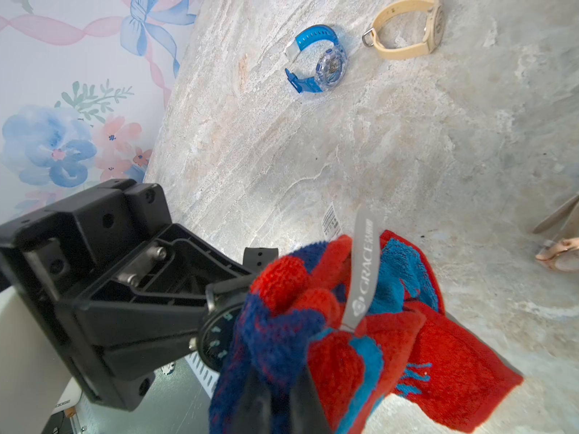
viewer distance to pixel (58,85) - 43.7 centimeters
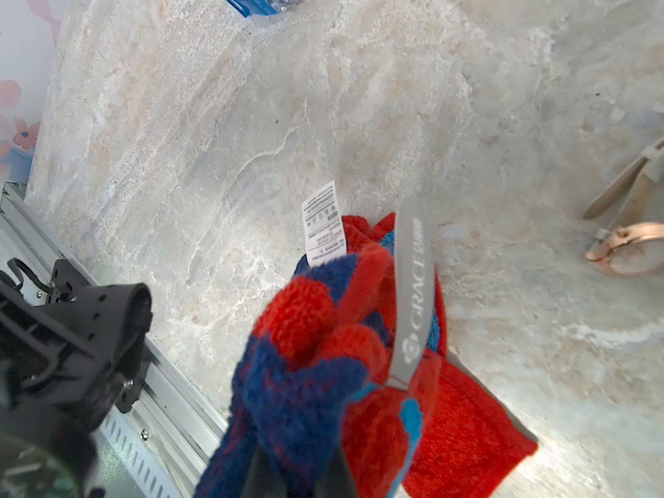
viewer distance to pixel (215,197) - 31.4 centimeters
